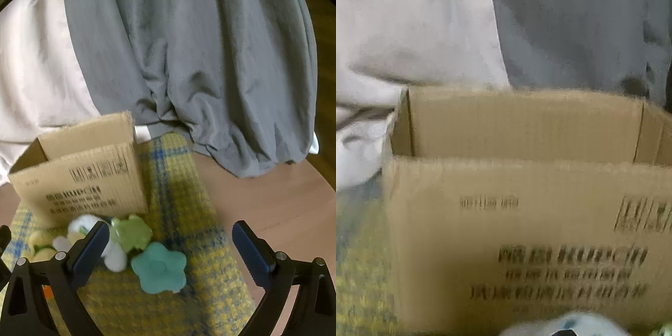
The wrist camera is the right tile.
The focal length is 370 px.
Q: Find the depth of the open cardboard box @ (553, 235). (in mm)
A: 220
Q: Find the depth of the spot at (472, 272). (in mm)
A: 228
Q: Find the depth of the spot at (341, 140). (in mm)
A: 432
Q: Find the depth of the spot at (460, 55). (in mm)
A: 445
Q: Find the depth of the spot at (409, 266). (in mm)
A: 221
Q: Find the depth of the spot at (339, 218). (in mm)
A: 385
